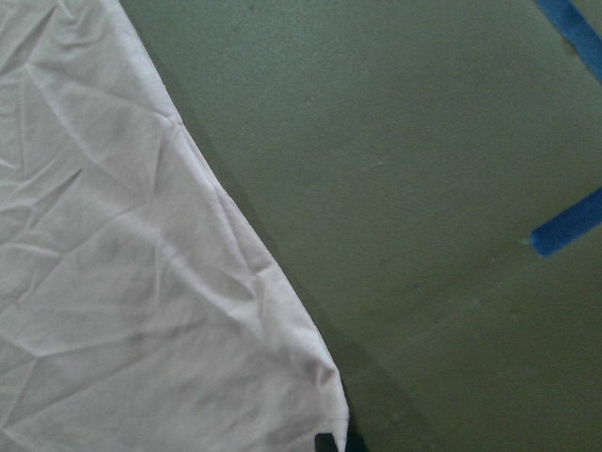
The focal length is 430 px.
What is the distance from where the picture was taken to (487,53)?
164 millimetres

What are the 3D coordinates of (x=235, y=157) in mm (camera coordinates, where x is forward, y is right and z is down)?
(173, -27, -27)

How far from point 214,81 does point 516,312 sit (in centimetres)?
14.5

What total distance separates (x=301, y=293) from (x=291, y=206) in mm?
33

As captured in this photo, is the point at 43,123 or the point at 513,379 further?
the point at 43,123

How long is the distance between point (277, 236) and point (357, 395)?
65 millimetres

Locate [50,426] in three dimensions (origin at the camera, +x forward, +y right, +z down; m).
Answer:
(0.171, -0.099, 0.080)

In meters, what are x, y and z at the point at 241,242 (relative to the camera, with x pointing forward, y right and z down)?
(0.168, -0.024, 0.007)

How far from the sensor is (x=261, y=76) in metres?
0.176

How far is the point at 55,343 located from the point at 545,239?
191 mm

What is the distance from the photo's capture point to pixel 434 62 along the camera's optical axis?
16.7 centimetres

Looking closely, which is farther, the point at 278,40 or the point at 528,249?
the point at 278,40

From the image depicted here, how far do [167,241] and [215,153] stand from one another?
0.130 feet

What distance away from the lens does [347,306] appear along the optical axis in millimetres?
161

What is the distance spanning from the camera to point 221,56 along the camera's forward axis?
0.179 meters

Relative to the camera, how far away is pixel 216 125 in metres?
0.176

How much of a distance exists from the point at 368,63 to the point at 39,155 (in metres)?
0.143

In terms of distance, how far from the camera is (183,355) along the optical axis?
166 millimetres

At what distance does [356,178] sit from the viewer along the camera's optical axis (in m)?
0.166

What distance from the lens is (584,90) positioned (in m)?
0.158

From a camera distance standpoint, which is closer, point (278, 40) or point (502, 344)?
point (502, 344)
